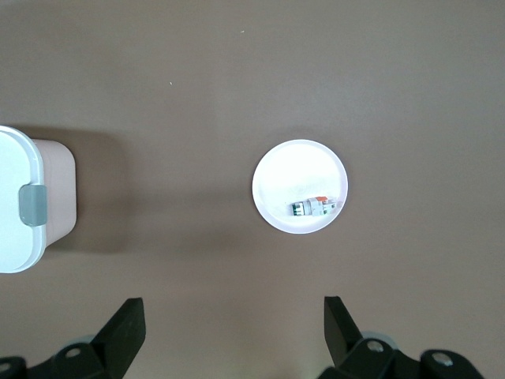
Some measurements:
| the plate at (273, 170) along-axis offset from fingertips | 44.1 centimetres |
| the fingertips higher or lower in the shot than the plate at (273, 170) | lower |
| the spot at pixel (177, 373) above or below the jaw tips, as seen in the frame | below |
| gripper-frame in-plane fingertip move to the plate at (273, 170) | right: 5.2 centimetres, then up: 4.8 centimetres |
